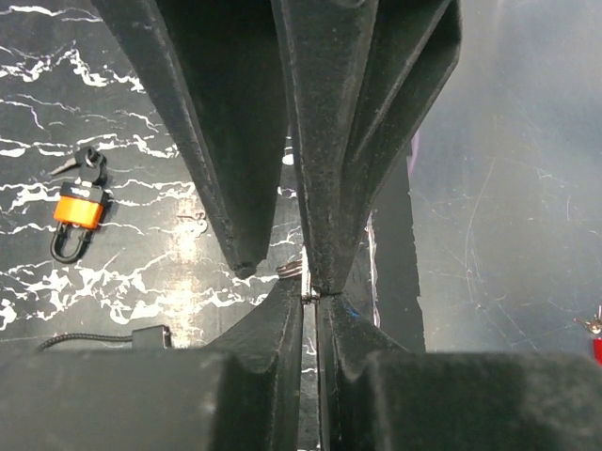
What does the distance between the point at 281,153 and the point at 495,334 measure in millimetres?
432

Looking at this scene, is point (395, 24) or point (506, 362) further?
point (395, 24)

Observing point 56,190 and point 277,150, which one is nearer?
point 277,150

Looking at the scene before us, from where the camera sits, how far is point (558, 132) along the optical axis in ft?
1.813

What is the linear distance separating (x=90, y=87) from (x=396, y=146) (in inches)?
19.70

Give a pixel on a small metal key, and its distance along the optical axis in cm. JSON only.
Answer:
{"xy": [308, 294], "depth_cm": 11.5}

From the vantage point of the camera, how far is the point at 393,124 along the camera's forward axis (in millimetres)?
112

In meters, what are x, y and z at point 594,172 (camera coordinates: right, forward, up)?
(0.405, 0.540, 0.073)

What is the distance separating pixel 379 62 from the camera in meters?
0.093

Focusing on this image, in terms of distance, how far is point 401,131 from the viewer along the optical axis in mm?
112

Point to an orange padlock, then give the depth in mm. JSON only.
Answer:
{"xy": [80, 209], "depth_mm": 436}

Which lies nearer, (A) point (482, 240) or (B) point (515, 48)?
(A) point (482, 240)

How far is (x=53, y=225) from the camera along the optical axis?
0.450m

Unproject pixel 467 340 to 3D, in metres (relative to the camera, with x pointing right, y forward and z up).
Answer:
(0.191, 0.457, -0.132)

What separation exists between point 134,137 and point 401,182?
0.327 metres

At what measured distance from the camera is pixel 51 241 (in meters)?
0.445

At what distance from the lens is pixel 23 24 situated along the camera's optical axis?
516 mm

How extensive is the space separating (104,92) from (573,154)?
24.38 inches

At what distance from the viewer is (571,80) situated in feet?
1.906
